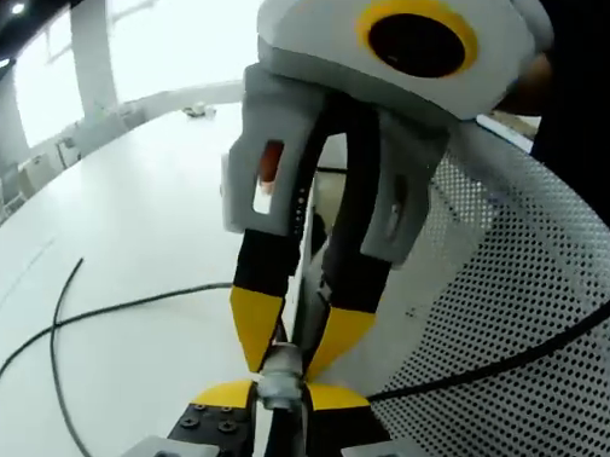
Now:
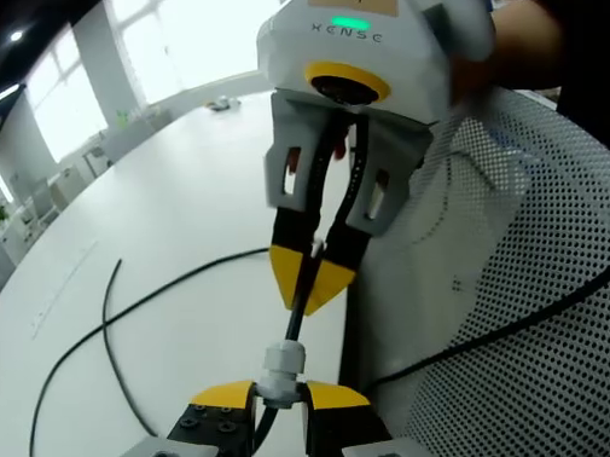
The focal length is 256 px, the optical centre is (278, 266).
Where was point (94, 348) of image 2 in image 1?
[42, 351]
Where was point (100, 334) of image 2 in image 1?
[48, 336]
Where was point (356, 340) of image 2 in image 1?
hidden
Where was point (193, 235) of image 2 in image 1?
[151, 243]
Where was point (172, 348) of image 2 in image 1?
[120, 359]
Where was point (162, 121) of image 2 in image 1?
[136, 120]
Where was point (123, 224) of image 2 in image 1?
[84, 223]
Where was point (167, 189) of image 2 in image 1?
[131, 192]
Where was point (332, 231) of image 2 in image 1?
moved
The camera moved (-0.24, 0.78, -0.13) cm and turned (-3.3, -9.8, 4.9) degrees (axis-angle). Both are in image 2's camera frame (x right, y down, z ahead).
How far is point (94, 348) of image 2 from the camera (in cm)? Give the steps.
In image 1: (42, 351)
Lens distortion: too large to triangulate
Depth by eye: about 28.6 cm
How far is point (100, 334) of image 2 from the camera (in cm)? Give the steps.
In image 1: (48, 336)
Lens distortion: too large to triangulate
Depth by eye: about 30.2 cm
